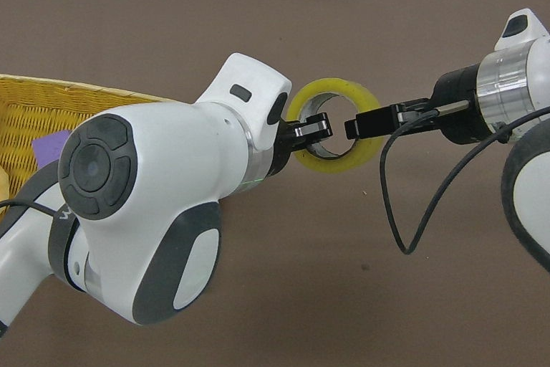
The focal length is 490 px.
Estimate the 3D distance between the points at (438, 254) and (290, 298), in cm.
26.9
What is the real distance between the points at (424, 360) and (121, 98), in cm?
67.6
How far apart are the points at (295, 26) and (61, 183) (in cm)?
63.2
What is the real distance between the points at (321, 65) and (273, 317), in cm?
45.0
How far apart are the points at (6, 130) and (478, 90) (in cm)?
77.8
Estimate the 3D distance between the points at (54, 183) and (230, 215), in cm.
46.8
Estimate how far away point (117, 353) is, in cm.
82.2
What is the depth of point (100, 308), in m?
0.827
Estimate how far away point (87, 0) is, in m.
0.908
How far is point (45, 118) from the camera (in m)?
0.857
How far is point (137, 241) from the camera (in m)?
0.351
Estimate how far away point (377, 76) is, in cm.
89.6
